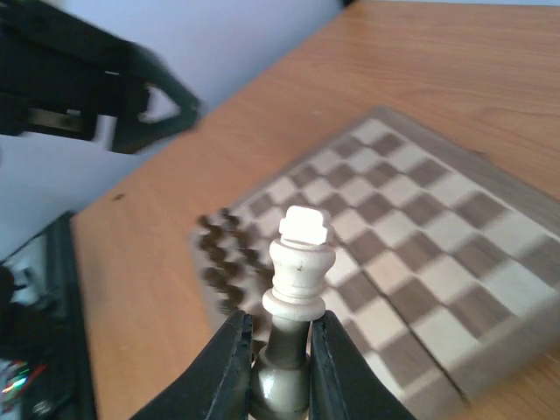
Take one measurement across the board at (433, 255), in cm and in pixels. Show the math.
Actual span ≈ 27.7 cm
Edge pixels: (323, 144), (533, 356)
Span in pixels = sqrt((533 - 323)^2 + (356 - 144)^2) = 298 px
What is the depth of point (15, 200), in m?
0.616
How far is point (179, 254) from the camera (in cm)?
43.2
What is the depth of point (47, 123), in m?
0.192
